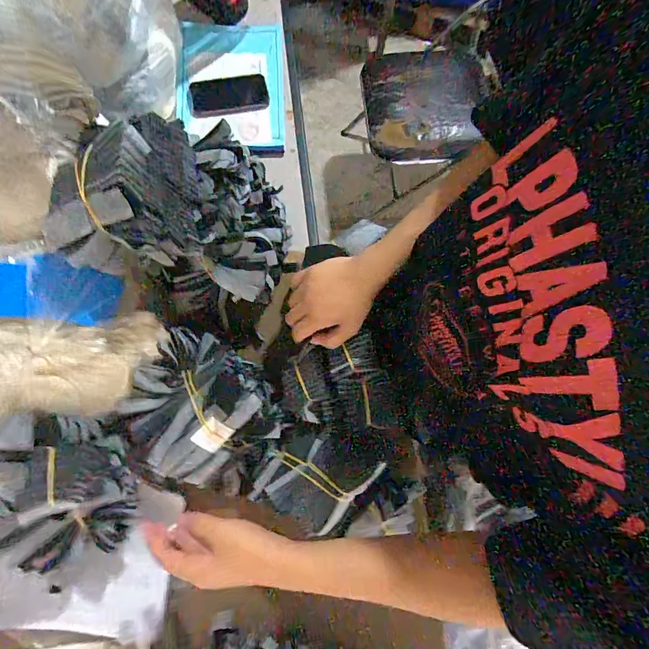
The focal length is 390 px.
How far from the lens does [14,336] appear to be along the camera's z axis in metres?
0.486

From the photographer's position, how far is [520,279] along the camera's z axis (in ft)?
0.943

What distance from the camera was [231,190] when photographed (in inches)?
23.19

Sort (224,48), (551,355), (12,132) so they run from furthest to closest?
(224,48) > (12,132) > (551,355)

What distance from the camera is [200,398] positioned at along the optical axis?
1.865ft

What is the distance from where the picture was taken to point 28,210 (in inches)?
21.34

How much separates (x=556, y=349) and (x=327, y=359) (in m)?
0.331

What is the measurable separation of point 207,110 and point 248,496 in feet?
2.344

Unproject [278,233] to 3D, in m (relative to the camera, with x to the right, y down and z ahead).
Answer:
(-0.073, -0.144, 0.622)

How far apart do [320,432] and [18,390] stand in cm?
38.7

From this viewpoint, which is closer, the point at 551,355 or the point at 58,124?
the point at 551,355

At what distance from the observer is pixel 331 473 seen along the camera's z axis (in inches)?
21.42

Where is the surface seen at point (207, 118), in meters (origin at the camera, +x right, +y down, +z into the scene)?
(-0.230, -0.406, 0.774)

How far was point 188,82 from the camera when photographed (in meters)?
0.773

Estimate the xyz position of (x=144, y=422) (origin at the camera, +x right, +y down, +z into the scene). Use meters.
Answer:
(-0.261, 0.142, 0.570)

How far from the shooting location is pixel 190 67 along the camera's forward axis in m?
0.782

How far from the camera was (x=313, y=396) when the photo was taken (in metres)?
0.562

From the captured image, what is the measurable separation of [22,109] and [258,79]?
0.457 meters

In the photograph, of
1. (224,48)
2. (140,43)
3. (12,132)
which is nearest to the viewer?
(12,132)

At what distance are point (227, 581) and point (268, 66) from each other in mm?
892

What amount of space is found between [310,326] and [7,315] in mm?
383

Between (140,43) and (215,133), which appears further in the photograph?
(140,43)
